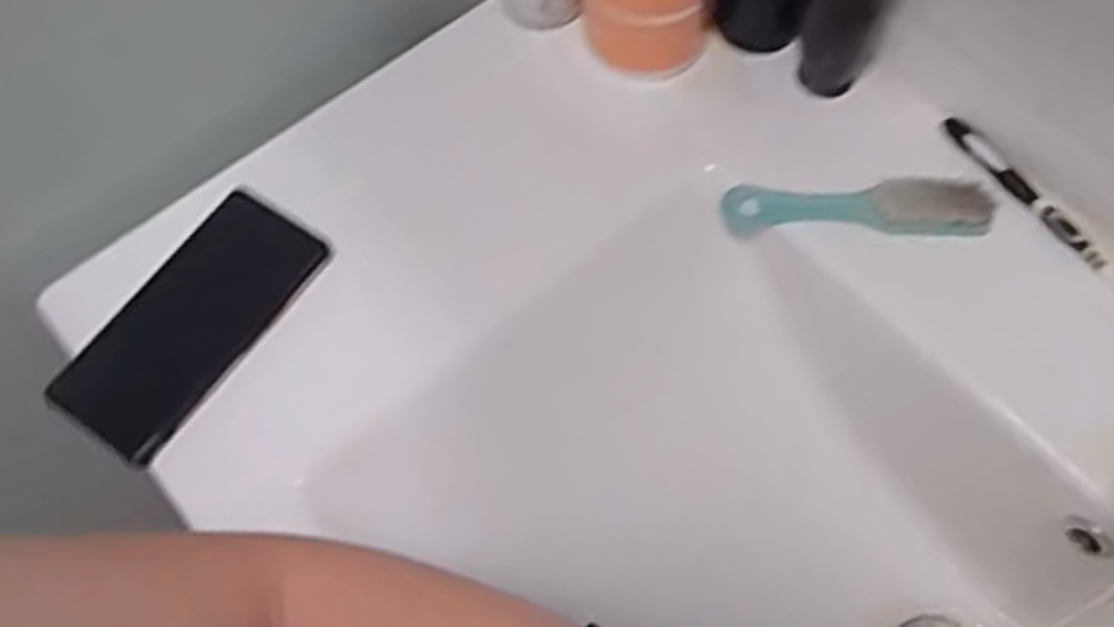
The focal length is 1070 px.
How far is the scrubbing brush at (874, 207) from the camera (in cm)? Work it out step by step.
Edge pixels: (718, 207), (996, 207)
Physical size across the view ≈ 17.1 cm
Size in pixels = 996 − 718 = 278 px
Distance = focal length × physical size / size in pixels = 1070 × 17.1 / 278 = 65.8 cm
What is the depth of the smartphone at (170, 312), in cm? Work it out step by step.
Edge pixels: (281, 213), (89, 432)
Physical size across the view ≈ 17.2 cm
Size in pixels = √((281 − 89)² + (432 − 213)²) = 291 px
Distance = focal length × physical size / size in pixels = 1070 × 17.2 / 291 = 63.2 cm
